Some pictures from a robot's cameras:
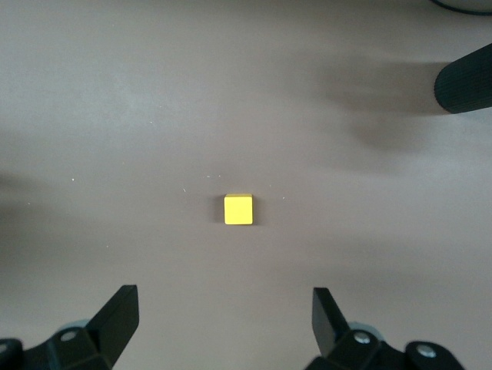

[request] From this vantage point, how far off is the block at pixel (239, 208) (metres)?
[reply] 0.535 meters
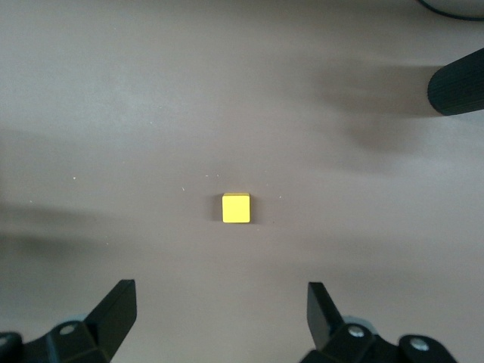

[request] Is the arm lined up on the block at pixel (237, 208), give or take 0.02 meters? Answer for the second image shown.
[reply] no
